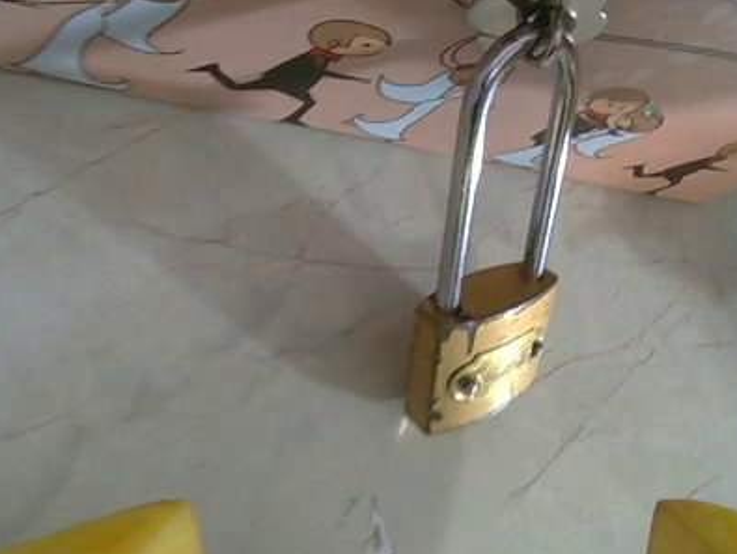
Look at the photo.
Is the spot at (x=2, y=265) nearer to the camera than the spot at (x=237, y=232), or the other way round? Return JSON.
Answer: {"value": "spot at (x=2, y=265)"}
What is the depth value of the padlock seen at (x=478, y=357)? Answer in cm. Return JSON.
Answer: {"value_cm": 12.8}
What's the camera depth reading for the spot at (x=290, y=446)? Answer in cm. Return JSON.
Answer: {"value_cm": 12.9}
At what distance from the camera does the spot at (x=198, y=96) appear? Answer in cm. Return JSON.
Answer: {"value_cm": 13.3}
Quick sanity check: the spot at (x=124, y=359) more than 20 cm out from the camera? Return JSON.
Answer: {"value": false}
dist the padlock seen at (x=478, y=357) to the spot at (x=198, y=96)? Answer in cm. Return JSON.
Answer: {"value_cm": 6.8}
